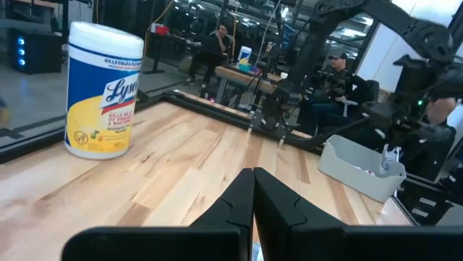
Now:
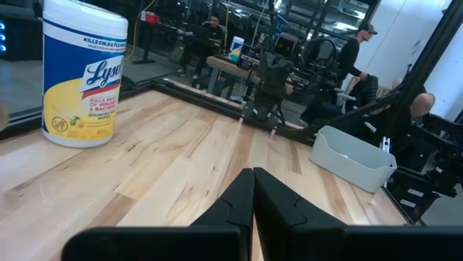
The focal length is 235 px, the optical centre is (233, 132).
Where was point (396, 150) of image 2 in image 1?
[408, 158]
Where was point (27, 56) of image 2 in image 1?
[44, 69]
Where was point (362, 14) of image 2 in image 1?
[370, 21]
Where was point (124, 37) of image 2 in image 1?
[140, 56]
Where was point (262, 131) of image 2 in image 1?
[271, 141]
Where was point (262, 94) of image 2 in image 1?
[271, 104]
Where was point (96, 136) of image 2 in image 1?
[113, 148]
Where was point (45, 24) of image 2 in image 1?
[70, 47]
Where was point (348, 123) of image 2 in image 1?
[356, 131]
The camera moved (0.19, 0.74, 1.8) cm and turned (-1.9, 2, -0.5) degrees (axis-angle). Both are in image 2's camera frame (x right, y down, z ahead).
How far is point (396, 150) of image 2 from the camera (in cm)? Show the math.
Match in image 1: (408, 158)
Lens distortion: small
With the camera's turn undone = (408, 158) rotated by (1.9, -2, 0.5) degrees = (395, 151)
Disparity in x = 395 - 396 = -1 px, too small to triangulate
Estimated depth ≈ 75.8 cm
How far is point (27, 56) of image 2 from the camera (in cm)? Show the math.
Match in image 1: (44, 69)
Lens distortion: small
With the camera's turn undone = (44, 69) rotated by (1.9, -2, 0.5) degrees = (29, 57)
Disparity in x = 29 - 27 = 2 px, too small to triangulate
Estimated depth ≈ 287.1 cm
